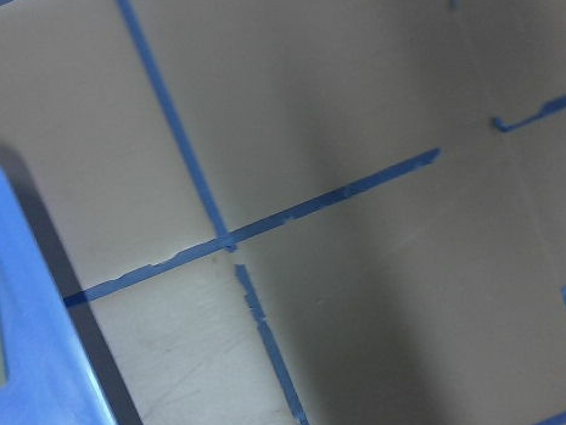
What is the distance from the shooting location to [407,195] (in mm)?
451

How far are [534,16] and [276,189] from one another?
0.245m

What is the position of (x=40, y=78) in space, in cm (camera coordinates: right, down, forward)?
(-18.8, -10.4, 44.6)

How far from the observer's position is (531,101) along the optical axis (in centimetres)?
45.3

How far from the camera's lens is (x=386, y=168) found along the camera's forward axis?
0.451 metres

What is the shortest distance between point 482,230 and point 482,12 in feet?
0.562

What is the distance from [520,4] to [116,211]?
35.7cm

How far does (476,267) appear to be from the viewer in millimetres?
452

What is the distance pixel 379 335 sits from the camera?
0.450 metres

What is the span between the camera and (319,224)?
0.450 meters

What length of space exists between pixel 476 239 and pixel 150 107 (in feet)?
0.914

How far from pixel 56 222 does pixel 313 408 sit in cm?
25.3

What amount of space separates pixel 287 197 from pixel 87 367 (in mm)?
200

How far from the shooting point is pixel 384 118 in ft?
1.480

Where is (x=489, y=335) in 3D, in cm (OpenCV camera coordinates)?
(16.8, 10.0, 45.2)

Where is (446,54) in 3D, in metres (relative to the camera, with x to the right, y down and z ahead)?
(0.128, -0.124, 0.452)

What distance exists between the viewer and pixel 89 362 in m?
0.424

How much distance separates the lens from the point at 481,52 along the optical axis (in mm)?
453
